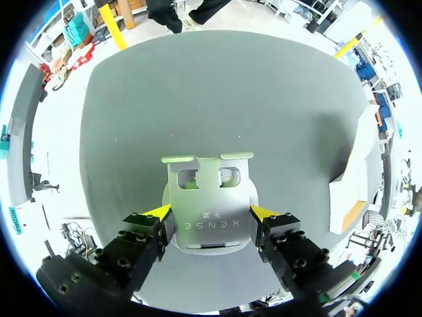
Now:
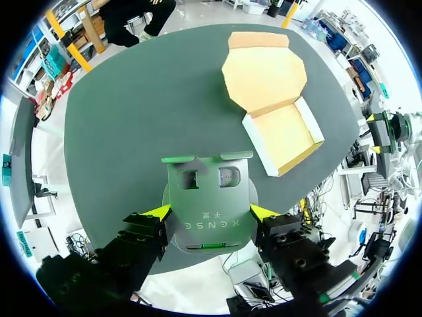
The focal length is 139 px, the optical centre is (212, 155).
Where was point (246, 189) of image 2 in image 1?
moved
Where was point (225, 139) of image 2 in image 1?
[317, 201]
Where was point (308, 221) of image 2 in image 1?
hidden
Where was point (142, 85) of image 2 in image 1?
[240, 105]
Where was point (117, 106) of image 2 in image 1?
[196, 128]
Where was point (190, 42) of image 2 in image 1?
[287, 60]
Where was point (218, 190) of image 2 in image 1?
moved
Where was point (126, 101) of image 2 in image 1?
[213, 124]
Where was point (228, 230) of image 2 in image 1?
moved
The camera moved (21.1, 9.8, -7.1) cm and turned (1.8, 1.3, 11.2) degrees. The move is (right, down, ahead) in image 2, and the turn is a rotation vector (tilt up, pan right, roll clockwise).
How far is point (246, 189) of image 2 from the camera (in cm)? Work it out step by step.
In image 1: it moved, so can't triangulate
Depth by eye ≈ 10.3 cm
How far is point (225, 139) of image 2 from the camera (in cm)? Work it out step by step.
In image 1: (317, 201)
Lens distortion: too large to triangulate
Depth by eye ≈ 30.2 cm
